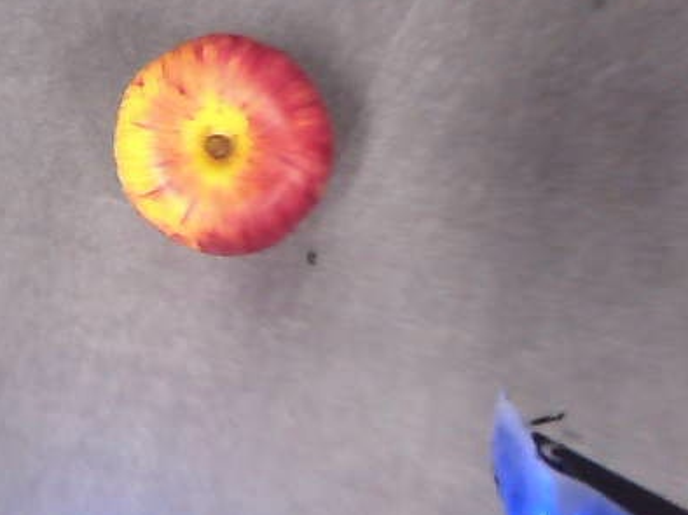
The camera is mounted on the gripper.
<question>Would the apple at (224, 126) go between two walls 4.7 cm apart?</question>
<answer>No.</answer>
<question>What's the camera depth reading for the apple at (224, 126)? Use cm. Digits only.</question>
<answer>24.2</answer>
